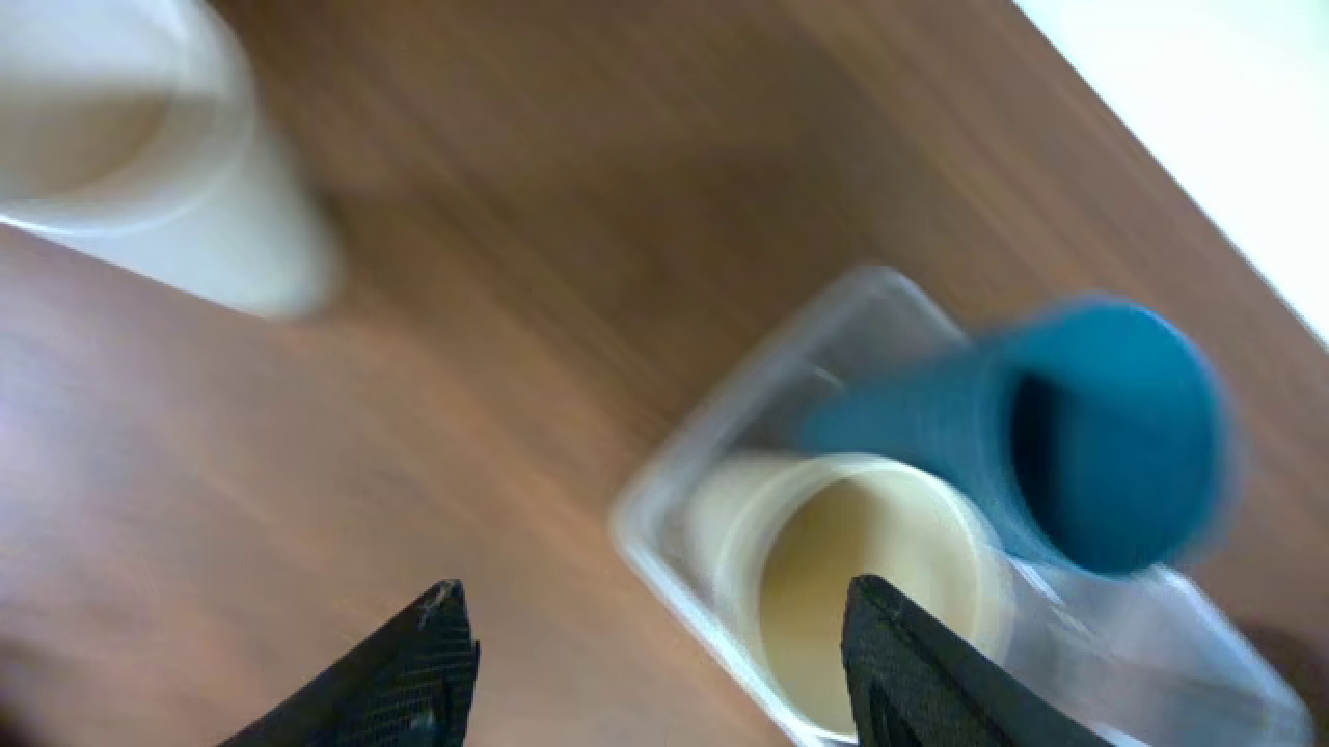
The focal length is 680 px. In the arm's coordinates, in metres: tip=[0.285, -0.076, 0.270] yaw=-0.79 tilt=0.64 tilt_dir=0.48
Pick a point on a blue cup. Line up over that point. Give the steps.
Blue cup: at (1064, 416)
Spot straight below the gripper: (549, 511)
Offset right in the picture ~ 0.174 m
Offset up in the picture ~ 0.043 m
Picture right, in the arm's axes = (cos(yaw), sin(yaw)) = (cos(-0.79), sin(-0.79)) = (0.704, -0.710)
Picture up, in the arm's axes = (-sin(yaw), cos(yaw)) = (0.710, 0.704)
Move = offset right * picture right + offset up * picture up = 0.174 * (0.704, -0.710) + 0.043 * (0.710, 0.704) = (0.153, -0.093) m
Goal = tip + move = (0.285, -0.076) + (0.153, -0.093) = (0.438, -0.169) m
Length of the move = sqrt(0.153**2 + (-0.093)**2) = 0.179 m
Lined up before the move (within 0.02 m)? 0.179 >= 0.02, so no
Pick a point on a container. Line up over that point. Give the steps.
Container: at (1101, 625)
Spot straight below the gripper: (549, 511)
Offset right in the picture ~ 0.334 m
Offset up in the picture ~ -0.068 m
Picture right, in the arm's axes = (cos(yaw), sin(yaw)) = (cos(-0.79), sin(-0.79)) = (0.704, -0.710)
Picture up, in the arm's axes = (-sin(yaw), cos(yaw)) = (0.710, 0.704)
Move = offset right * picture right + offset up * picture up = 0.334 * (0.704, -0.710) + (-0.068) * (0.710, 0.704) = (0.187, -0.285) m
Goal = tip + move = (0.285, -0.076) + (0.187, -0.285) = (0.472, -0.361) m
Length of the move = sqrt(0.187**2 + (-0.285)**2) = 0.341 m
Lined up before the move (within 0.02 m)? 0.341 >= 0.02, so no
